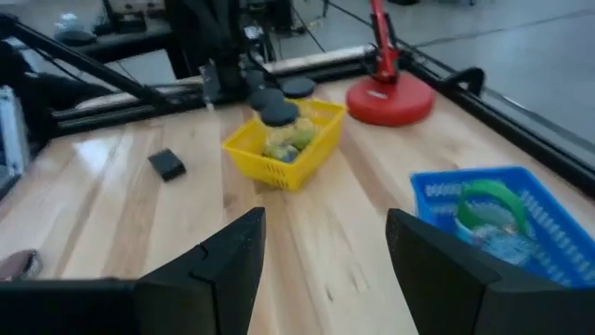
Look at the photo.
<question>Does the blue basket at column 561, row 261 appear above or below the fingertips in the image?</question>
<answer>below</answer>
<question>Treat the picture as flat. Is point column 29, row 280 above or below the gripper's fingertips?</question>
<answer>below</answer>
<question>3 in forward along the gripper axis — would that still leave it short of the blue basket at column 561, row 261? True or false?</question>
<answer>true</answer>
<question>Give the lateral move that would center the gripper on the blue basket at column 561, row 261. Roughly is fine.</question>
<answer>right: 21 cm</answer>
